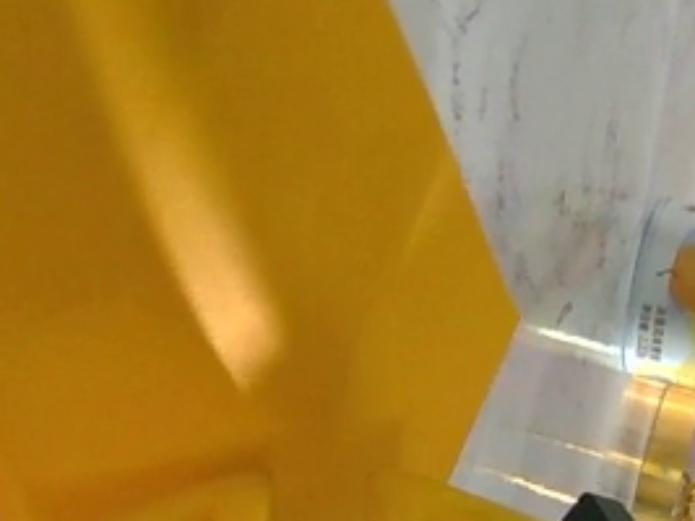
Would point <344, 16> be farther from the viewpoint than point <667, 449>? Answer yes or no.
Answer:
no
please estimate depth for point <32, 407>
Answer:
3.3 inches
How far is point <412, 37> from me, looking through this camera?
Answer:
6.4 inches
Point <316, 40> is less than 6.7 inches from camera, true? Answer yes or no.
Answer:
yes
